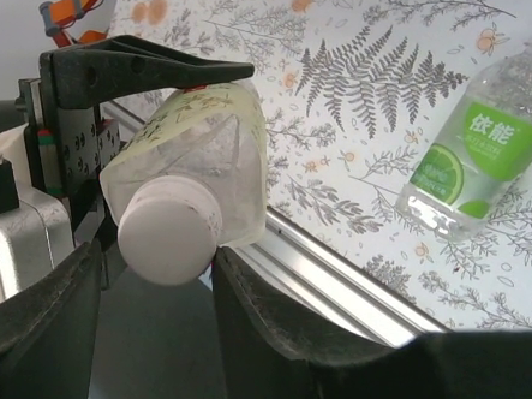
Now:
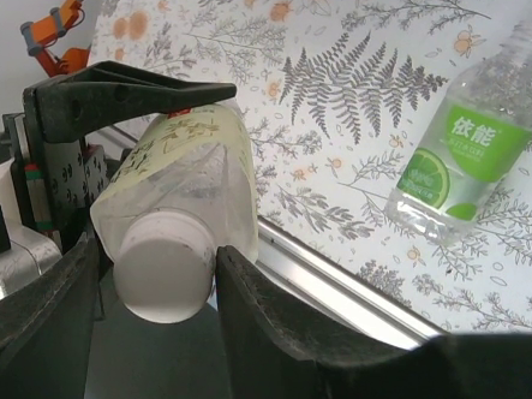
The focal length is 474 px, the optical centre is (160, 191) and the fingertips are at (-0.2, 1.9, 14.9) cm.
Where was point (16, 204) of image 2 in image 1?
[27, 168]
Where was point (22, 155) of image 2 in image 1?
[36, 120]
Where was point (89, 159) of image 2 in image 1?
[103, 131]
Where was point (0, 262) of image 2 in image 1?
[8, 219]
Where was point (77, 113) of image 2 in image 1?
[92, 81]
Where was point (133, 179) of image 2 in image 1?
[144, 147]
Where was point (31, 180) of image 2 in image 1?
[44, 145]
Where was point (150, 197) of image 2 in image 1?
[159, 165]
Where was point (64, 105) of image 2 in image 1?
[79, 71]
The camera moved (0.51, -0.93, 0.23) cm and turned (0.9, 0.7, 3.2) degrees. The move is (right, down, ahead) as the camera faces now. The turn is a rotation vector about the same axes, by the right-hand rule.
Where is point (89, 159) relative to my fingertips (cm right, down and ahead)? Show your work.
Same point in image 1: (103, 131)
Lens distortion: small
Corrected for the turn = (103, 131) rotated by (-0.9, -0.7, -3.2) degrees = (94, 142)
Shift in y = 142 - 159 = -17 px
Pixels from centre = 142 - 191 = -49 px
Depth = (focal length × move down - pixels from centre × move ahead) / shift = (474 × (-0.93) - (-49) × 0.23) / (-17) = (-440.82 - (-11.27)) / (-17) = -429.55 / (-17) = 25.3 cm
Right of the camera = (x - centre x) × depth / focal length = (89 - 160) × 25.3 / 474 = -3.8 cm
Down from the camera = (y - centre y) × depth / focal length = (159 - 191) × 25.3 / 474 = -1.7 cm
Offset = (right, down, depth) - fingertips = (-3.8, -1.7, 25.3) - (-0.2, 1.9, 14.9) = (-3.6, -3.6, 10.4) cm
Would closing now pinch that exact spot? no
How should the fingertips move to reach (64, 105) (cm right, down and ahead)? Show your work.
Same point in image 1: (79, 71)
Lens distortion: small
Corrected for the turn = (79, 71) rotated by (-0.9, -0.7, -3.2) degrees = (67, 83)
Shift in y = 83 - 105 = -22 px
Pixels from centre = 83 - 191 = -108 px
Depth = (focal length × move down - pixels from centre × move ahead) / shift = (474 × (-0.93) - (-108) × 0.23) / (-22) = (-440.82 - (-24.84)) / (-22) = -415.98 / (-22) = 18.9 cm
Right of the camera = (x - centre x) × depth / focal length = (64 - 160) × 18.9 / 474 = -3.8 cm
Down from the camera = (y - centre y) × depth / focal length = (105 - 191) × 18.9 / 474 = -3.4 cm
Offset = (right, down, depth) - fingertips = (-3.8, -3.4, 18.9) - (-0.2, 1.9, 14.9) = (-3.6, -5.3, 4.0) cm
Would closing now pinch that exact spot? no
